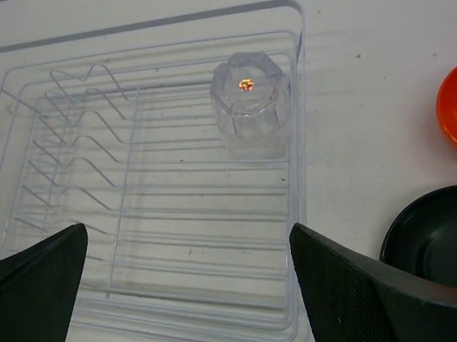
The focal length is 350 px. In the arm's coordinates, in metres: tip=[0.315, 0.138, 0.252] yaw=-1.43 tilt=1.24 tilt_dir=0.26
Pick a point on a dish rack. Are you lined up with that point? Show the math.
Dish rack: pixel (105, 139)
Where the gripper would land if lowered straight down: (261, 269)
Error right in the image ≈ -0.198 m
Error up in the image ≈ 0.178 m
Image right, in the arm's axes = (cos(yaw), sin(yaw)) = (cos(-1.43), sin(-1.43)) = (0.140, -0.990)
Image up, in the arm's axes = (-sin(yaw), cos(yaw)) = (0.990, 0.140)
Move = error right × image right + error up × image up = -0.198 × (0.140, -0.990) + 0.178 × (0.990, 0.140) = (0.148, 0.221) m
Goal = tip + move = (0.315, 0.138) + (0.148, 0.221) = (0.463, 0.359) m
Length of the move = √(0.148² + 0.221²) = 0.266 m
Lined up (within 0.02 m)? 0.266 ≥ 0.02, so no
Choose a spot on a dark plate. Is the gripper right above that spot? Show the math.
Dark plate: pixel (423, 243)
Where the gripper would land if lowered straight down: (261, 269)
Error right in the image ≈ 0.149 m
Error up in the image ≈ 0.016 m
Image right, in the arm's axes = (cos(yaw), sin(yaw)) = (cos(-1.43), sin(-1.43)) = (0.140, -0.990)
Image up, in the arm's axes = (-sin(yaw), cos(yaw)) = (0.990, 0.140)
Move = error right × image right + error up × image up = 0.149 × (0.140, -0.990) + 0.016 × (0.990, 0.140) = (0.037, -0.145) m
Goal = tip + move = (0.315, 0.138) + (0.037, -0.145) = (0.352, -0.007) m
Length of the move = √(0.037² + (-0.145)²) = 0.150 m
Lined up (within 0.02 m)? 0.150 ≥ 0.02, so no
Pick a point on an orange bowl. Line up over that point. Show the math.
Orange bowl: pixel (450, 96)
Where the gripper would land if lowered straight down: (261, 269)
Error right in the image ≈ 0.188 m
Error up in the image ≈ 0.144 m
Image right, in the arm's axes = (cos(yaw), sin(yaw)) = (cos(-1.43), sin(-1.43)) = (0.140, -0.990)
Image up, in the arm's axes = (-sin(yaw), cos(yaw)) = (0.990, 0.140)
Move = error right × image right + error up × image up = 0.188 × (0.140, -0.990) + 0.144 × (0.990, 0.140) = (0.169, -0.166) m
Goal = tip + move = (0.315, 0.138) + (0.169, -0.166) = (0.484, -0.028) m
Length of the move = √(0.169² + (-0.166)²) = 0.237 m
Lined up to begin with (within 0.02 m)? 0.237 ≥ 0.02, so no
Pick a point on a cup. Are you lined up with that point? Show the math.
Cup: pixel (249, 92)
Where the gripper would land if lowered straight down: (261, 269)
Error right in the image ≈ 0.014 m (measured parallel to the ground, though from here the point appears left of the landing spot)
Error up in the image ≈ 0.143 m
Image right, in the arm's axes = (cos(yaw), sin(yaw)) = (cos(-1.43), sin(-1.43)) = (0.140, -0.990)
Image up, in the arm's axes = (-sin(yaw), cos(yaw)) = (0.990, 0.140)
Move = error right × image right + error up × image up = 0.014 × (0.140, -0.990) + 0.143 × (0.990, 0.140) = (0.144, 0.006) m
Goal = tip + move = (0.315, 0.138) + (0.144, 0.006) = (0.459, 0.144) m
Length of the move = √(0.144² + 0.006²) = 0.144 m
Lined up (within 0.02 m)? 0.144 ≥ 0.02, so no
